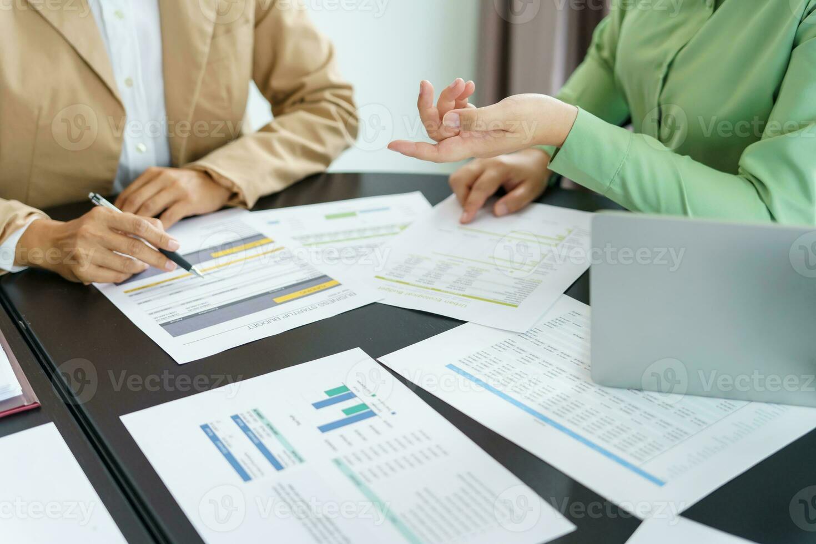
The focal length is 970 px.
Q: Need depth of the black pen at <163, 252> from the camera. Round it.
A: 91 centimeters, roughly.
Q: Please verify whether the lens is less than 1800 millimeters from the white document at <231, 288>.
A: Yep
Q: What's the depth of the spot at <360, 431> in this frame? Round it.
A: Roughly 70 centimeters.
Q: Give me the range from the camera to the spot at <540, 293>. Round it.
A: Around 87 centimeters.
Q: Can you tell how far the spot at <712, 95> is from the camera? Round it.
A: The depth is 94 centimeters.
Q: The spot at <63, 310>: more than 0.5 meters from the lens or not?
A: Yep
